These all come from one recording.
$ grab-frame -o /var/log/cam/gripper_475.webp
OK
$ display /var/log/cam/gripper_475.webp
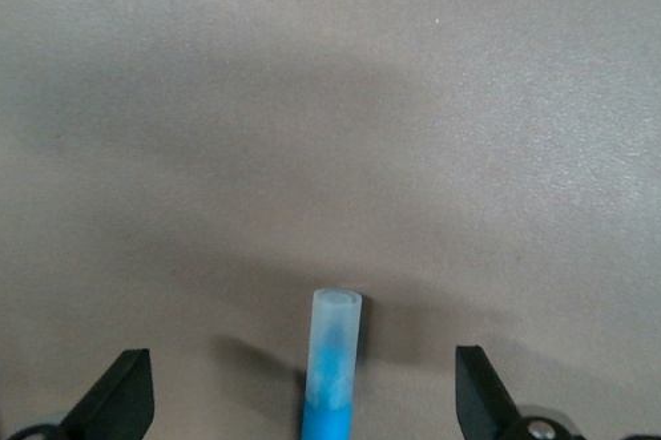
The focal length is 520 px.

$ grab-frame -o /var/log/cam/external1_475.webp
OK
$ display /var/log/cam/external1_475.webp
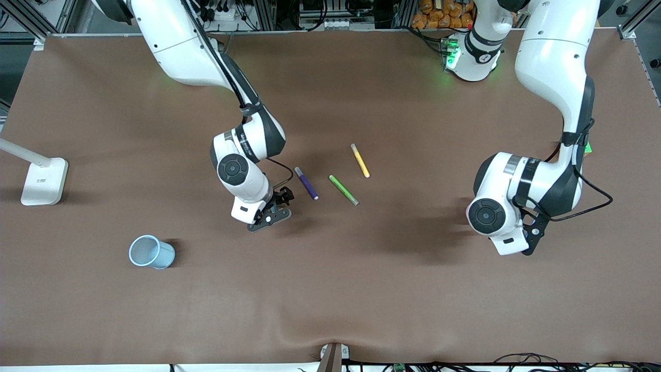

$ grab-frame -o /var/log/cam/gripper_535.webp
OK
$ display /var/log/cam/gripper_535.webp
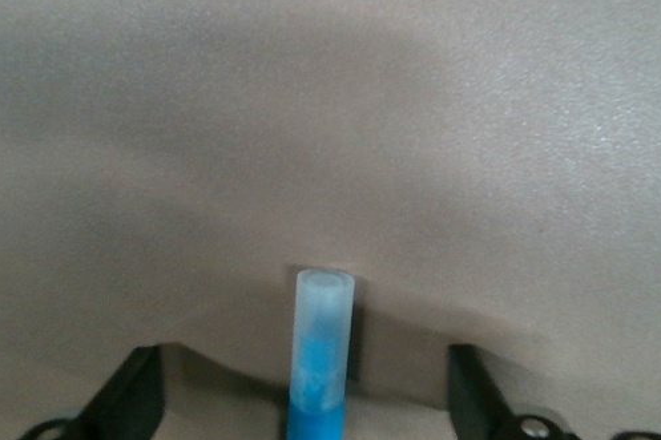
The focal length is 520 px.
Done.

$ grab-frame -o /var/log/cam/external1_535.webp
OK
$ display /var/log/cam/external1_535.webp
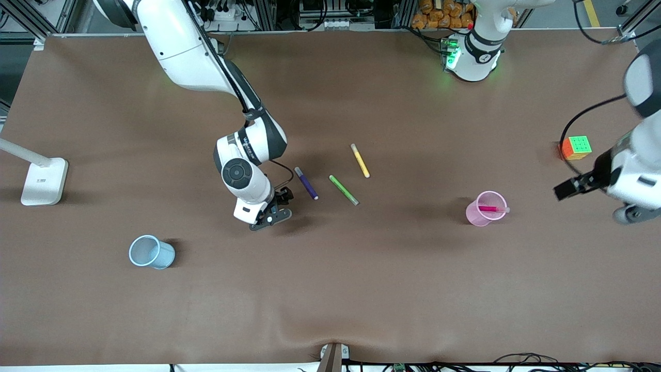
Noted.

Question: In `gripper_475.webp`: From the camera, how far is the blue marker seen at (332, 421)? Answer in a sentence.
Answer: From the lens, the blue marker seen at (332, 421) is about 16.0 cm away.

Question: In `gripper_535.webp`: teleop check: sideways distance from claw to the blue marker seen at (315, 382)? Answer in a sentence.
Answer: The left-right offset of the blue marker seen at (315, 382) with respect to the end effector is 0.5 cm to the right.

